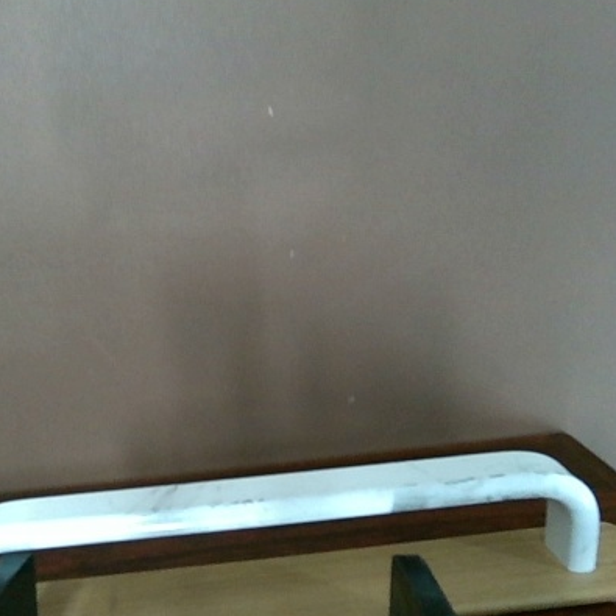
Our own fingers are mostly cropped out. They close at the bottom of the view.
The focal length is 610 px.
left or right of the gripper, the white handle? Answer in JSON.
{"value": "right"}

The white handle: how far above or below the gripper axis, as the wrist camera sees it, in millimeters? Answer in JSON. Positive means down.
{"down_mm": -31}

